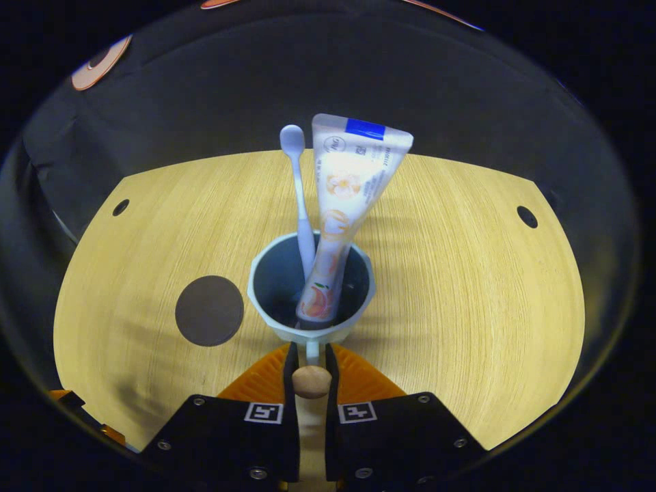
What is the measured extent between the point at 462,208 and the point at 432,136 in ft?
0.54

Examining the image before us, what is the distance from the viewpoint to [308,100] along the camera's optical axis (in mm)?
283

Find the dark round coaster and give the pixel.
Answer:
(209, 310)

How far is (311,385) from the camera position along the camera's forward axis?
9.0 cm

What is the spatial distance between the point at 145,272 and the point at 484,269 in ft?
1.58

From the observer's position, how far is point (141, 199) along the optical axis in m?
0.33

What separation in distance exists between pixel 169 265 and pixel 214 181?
0.608 ft

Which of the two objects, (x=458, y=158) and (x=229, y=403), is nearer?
(x=229, y=403)

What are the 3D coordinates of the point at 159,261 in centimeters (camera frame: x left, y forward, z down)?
(24.6, 25.2, 2.4)

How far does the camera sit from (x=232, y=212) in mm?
291

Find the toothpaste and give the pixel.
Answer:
(346,205)

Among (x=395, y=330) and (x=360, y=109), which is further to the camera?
(x=360, y=109)

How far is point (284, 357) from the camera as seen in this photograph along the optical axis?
11.1 centimetres

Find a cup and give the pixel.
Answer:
(278, 300)

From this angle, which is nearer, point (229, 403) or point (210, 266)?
point (229, 403)

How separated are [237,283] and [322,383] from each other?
6.94 inches

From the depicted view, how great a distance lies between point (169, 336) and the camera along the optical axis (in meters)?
0.19

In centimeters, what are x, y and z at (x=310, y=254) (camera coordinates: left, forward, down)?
(1.2, 14.6, 0.7)

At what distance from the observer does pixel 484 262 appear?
0.24m

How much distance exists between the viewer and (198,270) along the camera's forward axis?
24.0cm
